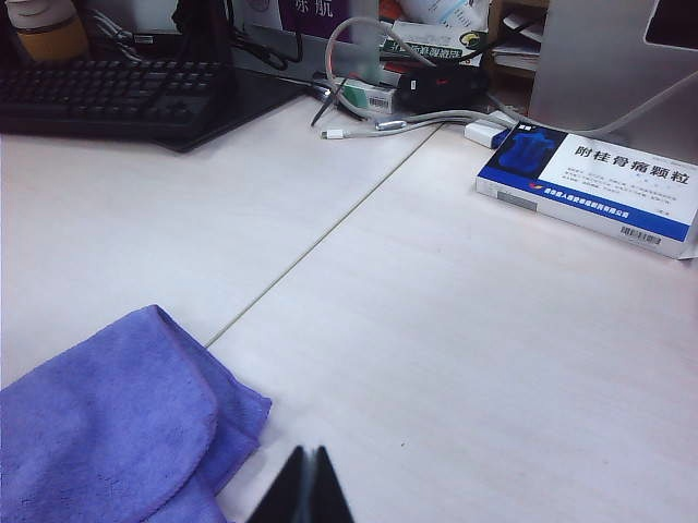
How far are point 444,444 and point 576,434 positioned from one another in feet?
0.269

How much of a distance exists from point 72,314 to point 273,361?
0.178 meters

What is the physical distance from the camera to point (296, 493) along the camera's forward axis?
0.085 meters

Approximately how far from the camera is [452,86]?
0.597 metres

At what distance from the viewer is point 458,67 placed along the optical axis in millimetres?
612

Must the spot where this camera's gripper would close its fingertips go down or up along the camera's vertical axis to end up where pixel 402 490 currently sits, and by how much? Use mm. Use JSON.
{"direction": "down", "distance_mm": 96}

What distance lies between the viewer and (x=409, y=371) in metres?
0.348

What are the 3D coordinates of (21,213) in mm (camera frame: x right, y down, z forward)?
(-343, -48, 512)

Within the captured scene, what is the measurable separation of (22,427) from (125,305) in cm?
12.4

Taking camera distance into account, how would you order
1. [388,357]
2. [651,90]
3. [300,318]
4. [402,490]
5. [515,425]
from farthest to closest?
1. [651,90]
2. [300,318]
3. [388,357]
4. [515,425]
5. [402,490]

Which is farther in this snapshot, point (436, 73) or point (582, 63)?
point (436, 73)

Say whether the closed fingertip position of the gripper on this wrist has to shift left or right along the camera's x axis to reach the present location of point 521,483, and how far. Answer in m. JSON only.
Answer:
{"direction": "right", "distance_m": 0.105}

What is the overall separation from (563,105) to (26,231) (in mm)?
568

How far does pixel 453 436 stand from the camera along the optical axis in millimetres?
311

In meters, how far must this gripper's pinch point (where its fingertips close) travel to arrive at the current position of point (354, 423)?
0.235

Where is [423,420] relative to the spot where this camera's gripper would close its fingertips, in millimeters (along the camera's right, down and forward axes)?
(53, 66, 224)

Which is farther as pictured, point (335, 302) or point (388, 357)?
point (335, 302)

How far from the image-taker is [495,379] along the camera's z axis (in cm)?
34.0

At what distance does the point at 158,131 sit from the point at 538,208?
0.428 meters

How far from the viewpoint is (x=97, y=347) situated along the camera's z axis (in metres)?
0.347

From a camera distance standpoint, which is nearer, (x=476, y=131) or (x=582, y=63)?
(x=582, y=63)

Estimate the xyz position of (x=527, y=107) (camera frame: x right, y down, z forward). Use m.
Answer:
(0.215, -0.191, 0.623)

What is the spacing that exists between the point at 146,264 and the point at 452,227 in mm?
280

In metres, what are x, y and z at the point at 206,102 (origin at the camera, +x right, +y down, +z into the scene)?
(-0.177, -0.187, 0.594)

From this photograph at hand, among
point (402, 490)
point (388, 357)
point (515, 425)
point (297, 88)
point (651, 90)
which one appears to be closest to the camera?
point (402, 490)

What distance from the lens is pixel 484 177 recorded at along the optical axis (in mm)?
489

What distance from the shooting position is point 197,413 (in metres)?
0.302
